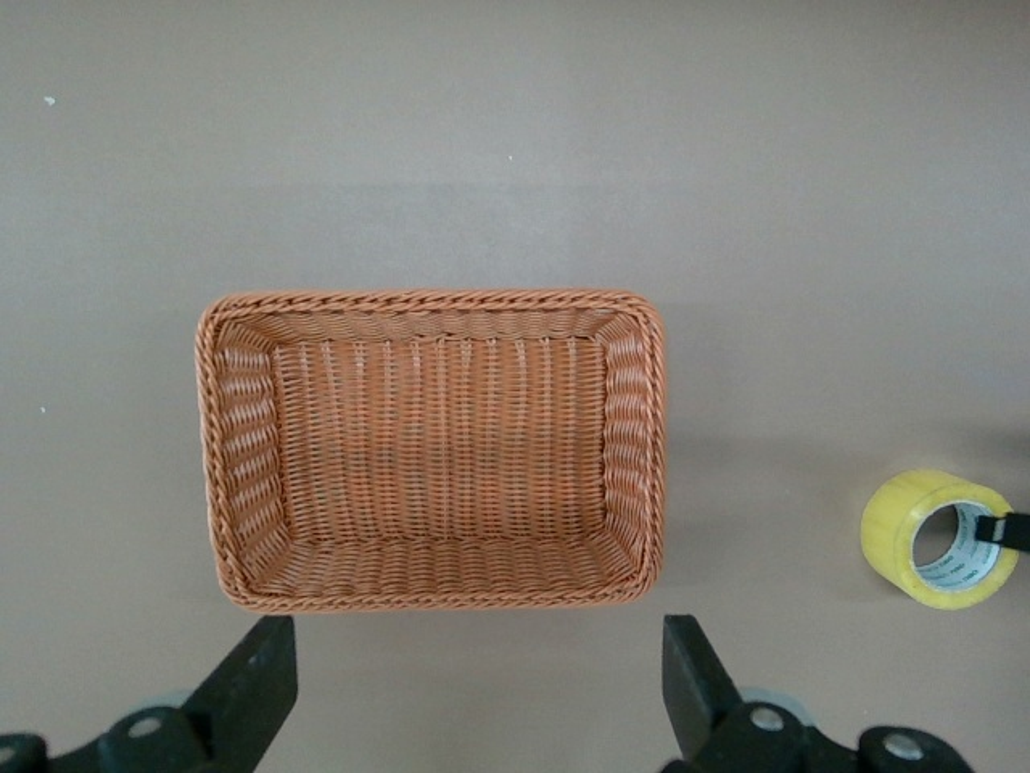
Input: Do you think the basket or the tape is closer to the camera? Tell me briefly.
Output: Between the basket and the tape, the lens is nearest to the basket.
